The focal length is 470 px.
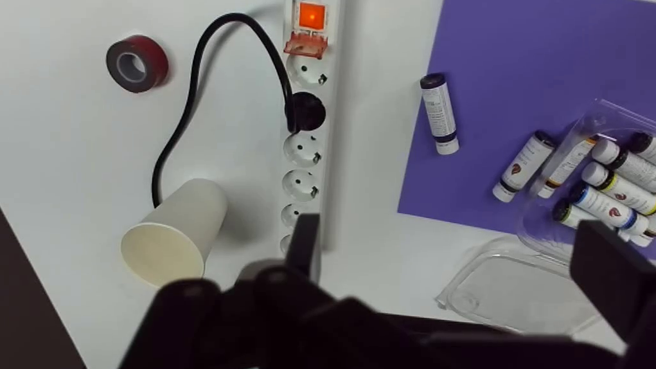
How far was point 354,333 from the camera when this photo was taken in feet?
0.289

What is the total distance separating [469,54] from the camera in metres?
0.431

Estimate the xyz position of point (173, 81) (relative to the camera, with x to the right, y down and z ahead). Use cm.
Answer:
(-16.0, -10.7, 50.2)

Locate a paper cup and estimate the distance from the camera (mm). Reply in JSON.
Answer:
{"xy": [171, 236], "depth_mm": 471}

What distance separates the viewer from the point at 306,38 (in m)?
0.414

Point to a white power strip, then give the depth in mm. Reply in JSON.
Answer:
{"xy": [313, 157], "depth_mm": 490}

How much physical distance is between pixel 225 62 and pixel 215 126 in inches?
3.01

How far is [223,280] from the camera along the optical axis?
64.8cm

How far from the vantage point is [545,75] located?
16.80 inches

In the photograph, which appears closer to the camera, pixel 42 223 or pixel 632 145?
pixel 632 145

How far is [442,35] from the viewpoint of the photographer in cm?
42.7

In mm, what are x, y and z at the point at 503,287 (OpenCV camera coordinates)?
(213, 125, 560)

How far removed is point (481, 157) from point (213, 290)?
0.419 m

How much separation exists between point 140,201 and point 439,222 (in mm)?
364

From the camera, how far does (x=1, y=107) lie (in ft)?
1.830

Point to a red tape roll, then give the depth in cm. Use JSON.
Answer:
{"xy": [136, 64], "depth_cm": 48.2}

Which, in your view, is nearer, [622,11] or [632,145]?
[622,11]

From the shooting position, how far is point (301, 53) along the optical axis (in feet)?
1.322

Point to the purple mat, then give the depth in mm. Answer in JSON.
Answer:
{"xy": [526, 49], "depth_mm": 418}

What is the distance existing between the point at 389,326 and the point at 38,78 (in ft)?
1.836

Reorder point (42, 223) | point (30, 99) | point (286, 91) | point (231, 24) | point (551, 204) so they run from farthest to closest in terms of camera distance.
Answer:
point (42, 223) → point (30, 99) → point (551, 204) → point (231, 24) → point (286, 91)
